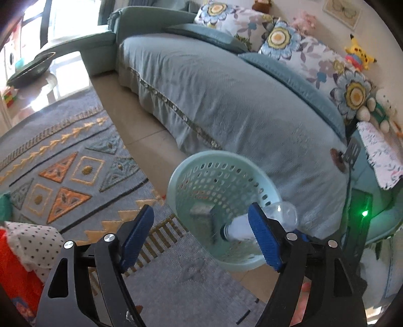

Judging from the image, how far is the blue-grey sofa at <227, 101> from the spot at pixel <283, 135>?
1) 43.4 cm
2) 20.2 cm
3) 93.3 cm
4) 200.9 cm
2

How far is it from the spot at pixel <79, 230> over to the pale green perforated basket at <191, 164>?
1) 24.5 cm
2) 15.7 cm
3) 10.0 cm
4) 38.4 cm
1

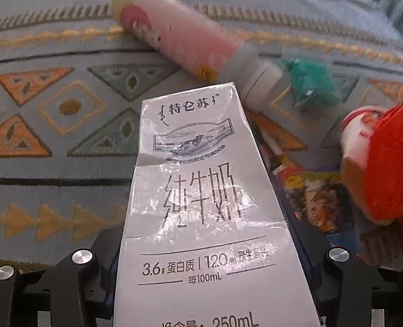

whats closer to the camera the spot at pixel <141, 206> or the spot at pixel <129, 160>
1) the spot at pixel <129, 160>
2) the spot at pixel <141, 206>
2

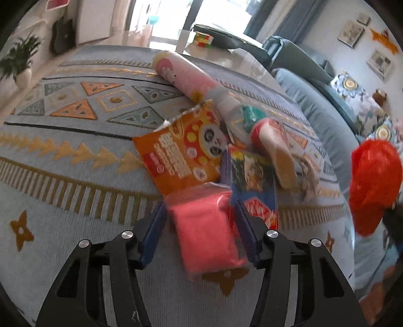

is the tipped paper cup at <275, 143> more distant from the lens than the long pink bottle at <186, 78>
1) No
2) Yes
1

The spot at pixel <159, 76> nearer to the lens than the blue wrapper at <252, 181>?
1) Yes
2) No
2

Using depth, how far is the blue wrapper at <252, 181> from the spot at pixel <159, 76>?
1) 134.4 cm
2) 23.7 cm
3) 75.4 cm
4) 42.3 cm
2

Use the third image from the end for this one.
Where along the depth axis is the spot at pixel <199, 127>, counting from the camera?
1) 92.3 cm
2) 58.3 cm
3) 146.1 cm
2

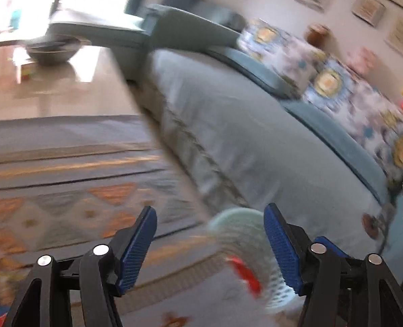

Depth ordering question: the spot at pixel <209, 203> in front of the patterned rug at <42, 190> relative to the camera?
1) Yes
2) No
2

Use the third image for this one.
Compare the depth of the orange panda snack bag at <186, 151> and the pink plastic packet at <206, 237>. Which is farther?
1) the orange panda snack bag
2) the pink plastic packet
1

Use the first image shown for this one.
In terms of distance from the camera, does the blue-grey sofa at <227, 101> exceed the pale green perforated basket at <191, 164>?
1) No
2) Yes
2

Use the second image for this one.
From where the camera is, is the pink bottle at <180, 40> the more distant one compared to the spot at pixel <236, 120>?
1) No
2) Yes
2

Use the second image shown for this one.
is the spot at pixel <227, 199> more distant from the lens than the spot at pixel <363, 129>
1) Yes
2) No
2

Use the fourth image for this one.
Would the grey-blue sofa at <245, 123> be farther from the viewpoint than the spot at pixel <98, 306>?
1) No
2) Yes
2

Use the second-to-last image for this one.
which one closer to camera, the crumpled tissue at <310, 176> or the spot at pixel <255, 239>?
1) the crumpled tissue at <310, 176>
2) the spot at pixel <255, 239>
2

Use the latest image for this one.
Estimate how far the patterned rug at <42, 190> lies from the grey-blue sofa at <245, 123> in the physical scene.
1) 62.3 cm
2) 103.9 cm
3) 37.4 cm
1

